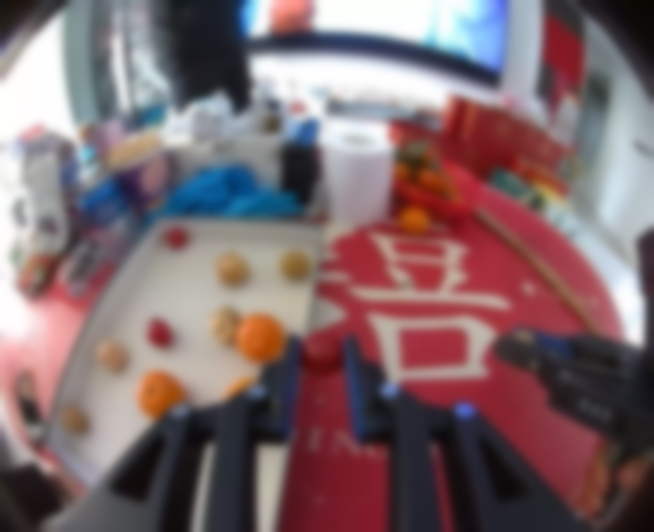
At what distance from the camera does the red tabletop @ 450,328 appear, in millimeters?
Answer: Depth: 208 millimeters.
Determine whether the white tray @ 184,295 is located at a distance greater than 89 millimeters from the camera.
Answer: Yes
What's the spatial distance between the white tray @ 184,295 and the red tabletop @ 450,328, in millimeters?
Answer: About 256 millimeters.
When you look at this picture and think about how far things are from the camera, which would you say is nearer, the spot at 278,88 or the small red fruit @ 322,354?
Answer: It looks like the small red fruit @ 322,354 is nearer.
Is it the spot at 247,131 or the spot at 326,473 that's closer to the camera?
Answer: The spot at 326,473, it seems.
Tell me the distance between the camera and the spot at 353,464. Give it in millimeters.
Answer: About 135 millimeters from the camera.
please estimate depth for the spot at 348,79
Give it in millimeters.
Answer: 1381 millimeters, roughly.
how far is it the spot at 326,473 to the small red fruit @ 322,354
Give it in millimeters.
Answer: It comes to 99 millimeters.
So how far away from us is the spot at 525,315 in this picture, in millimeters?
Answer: Somewhere near 214 millimeters.
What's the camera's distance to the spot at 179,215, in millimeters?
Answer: I'd say 274 millimeters.
